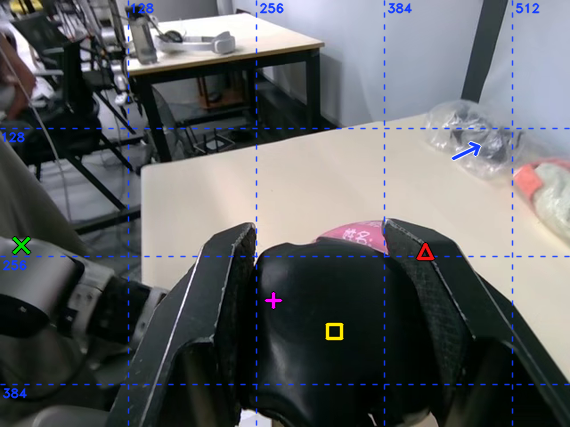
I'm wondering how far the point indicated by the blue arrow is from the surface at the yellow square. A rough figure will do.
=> 735 mm
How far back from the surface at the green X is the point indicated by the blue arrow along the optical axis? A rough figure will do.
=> 371 mm
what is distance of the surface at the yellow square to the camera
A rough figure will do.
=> 67 mm
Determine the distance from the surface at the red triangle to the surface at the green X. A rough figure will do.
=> 351 mm
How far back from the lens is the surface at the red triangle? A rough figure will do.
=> 72 mm
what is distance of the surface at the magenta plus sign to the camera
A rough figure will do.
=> 73 mm
